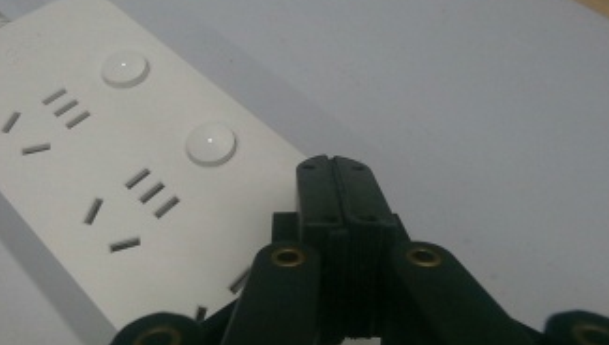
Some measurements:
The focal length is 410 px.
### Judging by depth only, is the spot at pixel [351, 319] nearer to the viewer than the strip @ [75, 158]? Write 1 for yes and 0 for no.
1

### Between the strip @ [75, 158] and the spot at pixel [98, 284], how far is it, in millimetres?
37 millimetres

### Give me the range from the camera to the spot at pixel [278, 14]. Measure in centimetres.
19.2 centimetres

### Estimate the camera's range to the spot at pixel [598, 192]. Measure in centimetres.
15.8 centimetres

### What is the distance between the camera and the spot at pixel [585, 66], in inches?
7.5 inches

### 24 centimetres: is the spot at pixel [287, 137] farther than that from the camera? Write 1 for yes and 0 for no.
0

